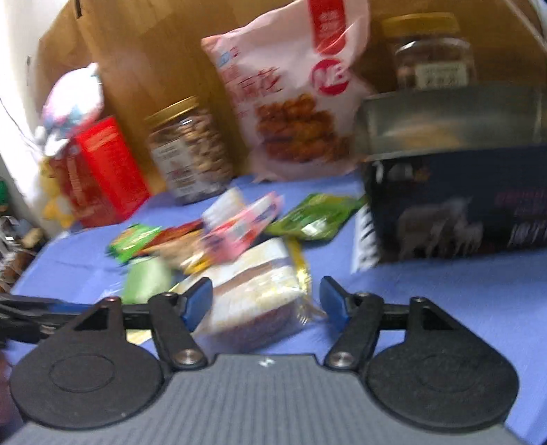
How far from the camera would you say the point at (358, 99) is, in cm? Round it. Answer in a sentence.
Along the camera's viewing axis, the point at (358, 99) is 24 centimeters out.
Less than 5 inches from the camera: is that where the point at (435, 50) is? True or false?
false
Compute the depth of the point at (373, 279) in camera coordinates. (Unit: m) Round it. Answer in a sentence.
The distance between the lens and the point at (373, 279) is 0.15 meters.
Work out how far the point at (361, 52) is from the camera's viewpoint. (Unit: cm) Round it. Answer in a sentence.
Seen from the camera, the point at (361, 52) lies at a depth of 22 centimeters.
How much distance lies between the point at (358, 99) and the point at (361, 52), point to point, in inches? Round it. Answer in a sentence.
The distance from the point at (358, 99) to the point at (361, 52) is 2 inches.
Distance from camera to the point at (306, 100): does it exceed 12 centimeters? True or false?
true
